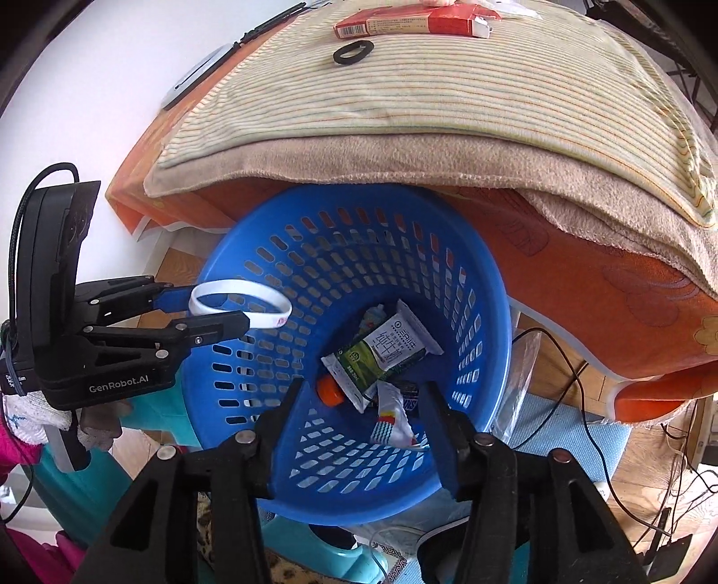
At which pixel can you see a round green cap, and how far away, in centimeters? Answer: not in this picture
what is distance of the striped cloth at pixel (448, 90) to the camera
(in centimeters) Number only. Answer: 11.5
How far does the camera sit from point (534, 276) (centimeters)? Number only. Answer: 18.8
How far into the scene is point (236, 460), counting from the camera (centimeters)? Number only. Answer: 6.5
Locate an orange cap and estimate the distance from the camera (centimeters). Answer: (330, 392), 37.9 centimetres
